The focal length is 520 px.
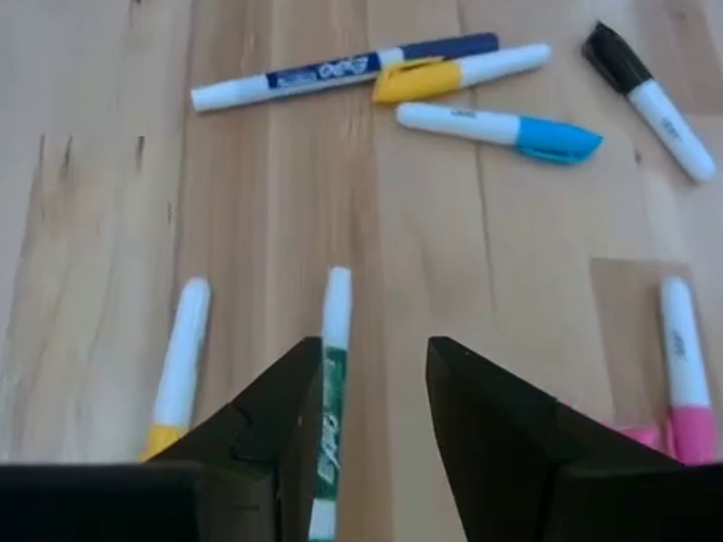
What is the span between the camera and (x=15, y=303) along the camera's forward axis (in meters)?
0.17

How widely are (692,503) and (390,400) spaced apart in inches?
5.72

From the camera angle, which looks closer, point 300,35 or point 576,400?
point 576,400

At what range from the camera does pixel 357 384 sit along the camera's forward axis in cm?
18.3

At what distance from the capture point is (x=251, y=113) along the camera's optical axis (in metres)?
0.21

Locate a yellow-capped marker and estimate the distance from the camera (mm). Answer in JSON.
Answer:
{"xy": [175, 373], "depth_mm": 165}

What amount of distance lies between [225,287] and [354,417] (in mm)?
65

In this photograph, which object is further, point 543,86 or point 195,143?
point 543,86

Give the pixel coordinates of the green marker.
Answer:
(333, 341)

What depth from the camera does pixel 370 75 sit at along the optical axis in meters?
0.22

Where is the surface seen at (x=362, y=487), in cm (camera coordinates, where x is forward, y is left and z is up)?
(17.2, 0.0, -7.3)

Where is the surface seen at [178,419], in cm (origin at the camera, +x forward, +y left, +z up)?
(16.1, 5.9, -4.7)

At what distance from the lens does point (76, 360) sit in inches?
6.62

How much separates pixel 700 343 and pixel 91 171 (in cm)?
24.8

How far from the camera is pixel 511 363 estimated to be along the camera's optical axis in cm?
19.5

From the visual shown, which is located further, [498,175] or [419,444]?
[498,175]

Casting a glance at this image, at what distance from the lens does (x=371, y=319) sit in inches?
7.51

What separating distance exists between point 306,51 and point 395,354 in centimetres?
13.6

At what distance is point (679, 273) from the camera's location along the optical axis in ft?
0.72
